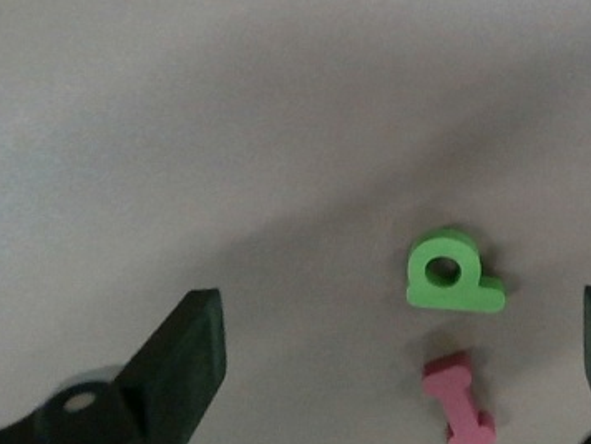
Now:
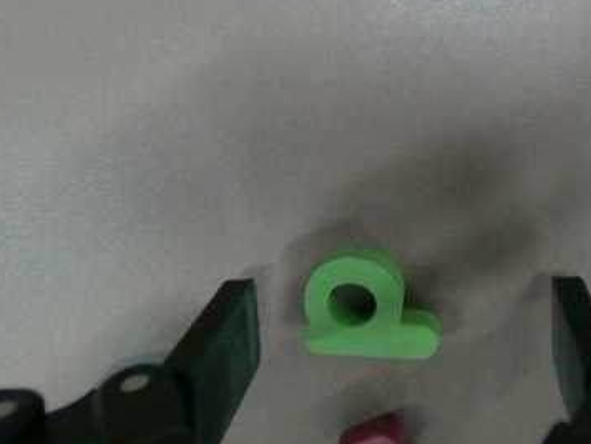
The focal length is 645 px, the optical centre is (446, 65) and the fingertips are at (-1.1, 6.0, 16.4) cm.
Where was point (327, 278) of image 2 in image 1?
[426, 251]
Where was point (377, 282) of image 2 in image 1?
[462, 255]
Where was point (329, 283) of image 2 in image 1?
[427, 255]
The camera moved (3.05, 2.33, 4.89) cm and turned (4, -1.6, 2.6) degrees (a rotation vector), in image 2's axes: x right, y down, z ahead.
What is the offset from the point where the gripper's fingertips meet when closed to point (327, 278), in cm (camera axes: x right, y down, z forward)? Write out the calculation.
Same point in image 1: (426, 251)
Lens distortion: small
Without the rotation = (426, 251) rotated by (-4, 1.6, -2.6) degrees = (453, 301)
Shift in x = 453 - 327 = 126 px
Pixels from centre = 453 - 446 = 7 px
Depth = (focal length * move right - pixels from centre * move ahead) / shift = (645 * 3.05 - 7 * 4.89) / 126 = (1967.25 - 34.23) / 126 = 1933.02 / 126 = 15.3 cm
Right of the camera = (x - centre x) * depth / focal length = (327 - 446) * 15.3 / 645 = -2.8 cm
Down from the camera = (y - centre y) * depth / focal length = (278 - 65) * 15.3 / 645 = 5.1 cm
From the fingertips = (right, down, depth) - fingertips = (-2.8, 5.1, 15.3) - (-1.1, 6.0, 16.4) = (-1.7, -0.9, -1.1) cm
Would the fingertips close on that exact spot? maybe
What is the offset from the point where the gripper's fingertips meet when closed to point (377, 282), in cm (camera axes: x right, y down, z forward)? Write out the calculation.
Same point in image 1: (462, 255)
Lens distortion: small
Without the rotation = (462, 255) rotated by (-4, 1.6, -2.6) degrees = (490, 304)
Shift in x = 490 - 377 = 113 px
Pixels from centre = 490 - 446 = 44 px
Depth = (focal length * move right - pixels from centre * move ahead) / shift = (645 * 3.05 - 44 * 4.89) / 113 = (1967.25 - 215.16) / 113 = 1752.09 / 113 = 15.5 cm
Right of the camera = (x - centre x) * depth / focal length = (377 - 446) * 15.5 / 645 = -1.7 cm
Down from the camera = (y - centre y) * depth / focal length = (282 - 65) * 15.5 / 645 = 5.2 cm
From the fingertips = (right, down, depth) - fingertips = (-1.7, 5.2, 15.5) - (-1.1, 6.0, 16.4) = (-0.6, -0.8, -0.9) cm
Would the fingertips close on that exact spot? yes
